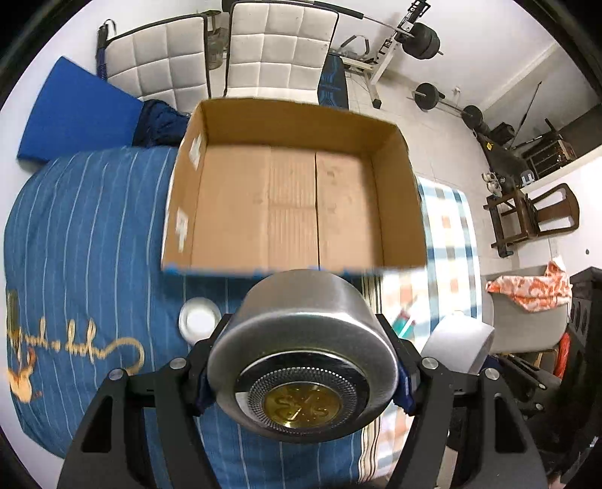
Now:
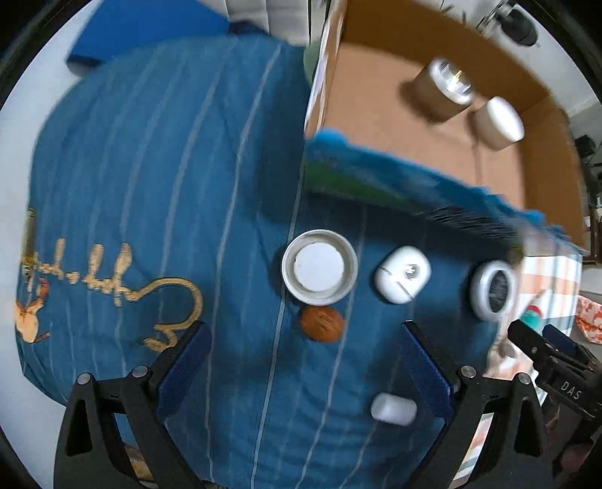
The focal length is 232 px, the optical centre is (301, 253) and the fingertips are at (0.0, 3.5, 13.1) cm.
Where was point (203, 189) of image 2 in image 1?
[130, 280]
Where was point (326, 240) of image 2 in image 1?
[202, 307]
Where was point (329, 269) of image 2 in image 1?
[207, 325]
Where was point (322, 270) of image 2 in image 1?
[203, 326]
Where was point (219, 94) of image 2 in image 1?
[130, 207]
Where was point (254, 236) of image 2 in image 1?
[164, 309]
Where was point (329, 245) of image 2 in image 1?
[204, 310]
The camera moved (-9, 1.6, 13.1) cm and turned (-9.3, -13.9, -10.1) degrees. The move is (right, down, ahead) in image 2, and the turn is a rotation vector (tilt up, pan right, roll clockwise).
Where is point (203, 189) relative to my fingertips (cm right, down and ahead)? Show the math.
In image 1: (130, 280)
Lens distortion: too large to triangulate
Depth ≈ 21.8 cm
Right of the camera ≈ -10.1 cm
Down from the camera ≈ -6.7 cm
From the fingertips = (right, down, depth) - fingertips = (-10.1, -6.7, 21.8) - (0.0, 3.5, 13.1) = (-10.1, -10.2, 8.7) cm
Between the fingers? no
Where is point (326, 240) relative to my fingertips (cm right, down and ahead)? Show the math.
In image 1: (202, 307)
Lens distortion: too large to triangulate
Depth ≈ 20.3 cm
Right of the camera = (x - centre x) × depth / focal length = (326 - 301) × 20.3 / 232 = 2.2 cm
Down from the camera = (y - centre y) × depth / focal length = (240 - 253) × 20.3 / 232 = -1.1 cm
From the fingertips = (right, down, depth) - fingertips = (2.2, -1.1, 20.3) - (0.0, 3.5, 13.1) = (2.2, -4.6, 7.2) cm
Between the fingers? no
